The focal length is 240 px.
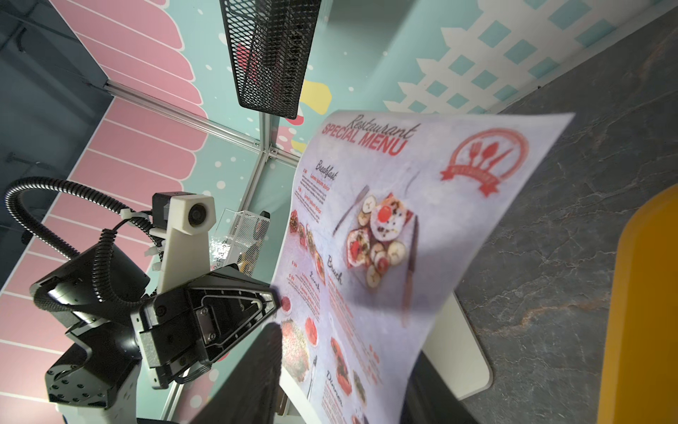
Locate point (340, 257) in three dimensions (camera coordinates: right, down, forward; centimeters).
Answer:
(0.3, 2.2, 10.6)

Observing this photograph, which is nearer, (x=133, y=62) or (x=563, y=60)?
(x=563, y=60)

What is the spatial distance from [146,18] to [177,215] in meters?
0.560

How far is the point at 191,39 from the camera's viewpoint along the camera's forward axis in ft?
1.733

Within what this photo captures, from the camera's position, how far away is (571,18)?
30.7cm

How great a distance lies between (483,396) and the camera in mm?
291

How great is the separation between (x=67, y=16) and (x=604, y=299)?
108.7 centimetres

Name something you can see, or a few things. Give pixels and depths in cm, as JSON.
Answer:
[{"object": "sheet", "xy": [385, 239], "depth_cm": 8.4}]

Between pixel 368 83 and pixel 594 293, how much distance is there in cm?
45.1

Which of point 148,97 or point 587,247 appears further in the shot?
point 148,97

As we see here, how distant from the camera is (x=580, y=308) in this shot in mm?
233

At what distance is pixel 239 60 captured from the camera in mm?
271

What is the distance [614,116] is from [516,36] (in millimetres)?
170

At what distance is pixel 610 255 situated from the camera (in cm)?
22.4

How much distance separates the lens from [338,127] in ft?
0.420

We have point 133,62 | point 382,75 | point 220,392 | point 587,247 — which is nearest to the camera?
point 220,392

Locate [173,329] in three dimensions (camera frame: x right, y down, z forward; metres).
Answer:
(-0.129, 0.093, 0.191)

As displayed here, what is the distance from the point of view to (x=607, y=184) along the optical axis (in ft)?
0.797
